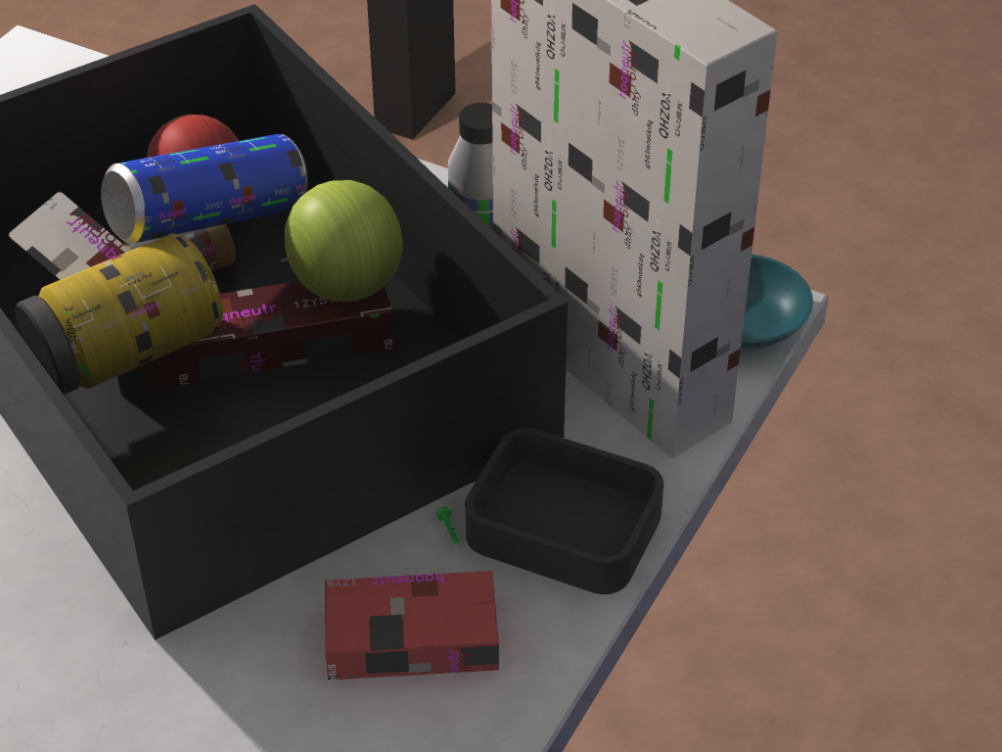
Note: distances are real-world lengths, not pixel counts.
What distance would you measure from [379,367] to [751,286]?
273 millimetres

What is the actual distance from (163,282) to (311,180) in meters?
0.251

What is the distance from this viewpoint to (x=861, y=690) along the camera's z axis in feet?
7.165

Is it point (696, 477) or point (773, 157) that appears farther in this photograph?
point (773, 157)

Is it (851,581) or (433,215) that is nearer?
(433,215)

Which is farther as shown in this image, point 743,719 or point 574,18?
point 743,719

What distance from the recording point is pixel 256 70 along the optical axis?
1.435 meters

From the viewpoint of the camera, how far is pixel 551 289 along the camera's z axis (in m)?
1.178

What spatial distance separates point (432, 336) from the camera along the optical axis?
131.9 cm

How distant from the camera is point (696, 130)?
105.6cm

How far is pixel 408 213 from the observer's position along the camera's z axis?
1.302 m

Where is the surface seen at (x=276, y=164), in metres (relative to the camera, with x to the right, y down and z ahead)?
(-0.152, -0.143, 1.279)

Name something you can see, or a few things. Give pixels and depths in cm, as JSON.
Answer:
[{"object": "box", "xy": [271, 336], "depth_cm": 127.4}]

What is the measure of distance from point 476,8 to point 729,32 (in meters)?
2.202

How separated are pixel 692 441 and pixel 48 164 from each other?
20.18 inches

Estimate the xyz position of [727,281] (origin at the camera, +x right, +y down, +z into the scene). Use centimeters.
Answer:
(13.8, -5.8, 115.9)

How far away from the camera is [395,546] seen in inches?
46.66

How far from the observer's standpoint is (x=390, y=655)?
109.9 centimetres
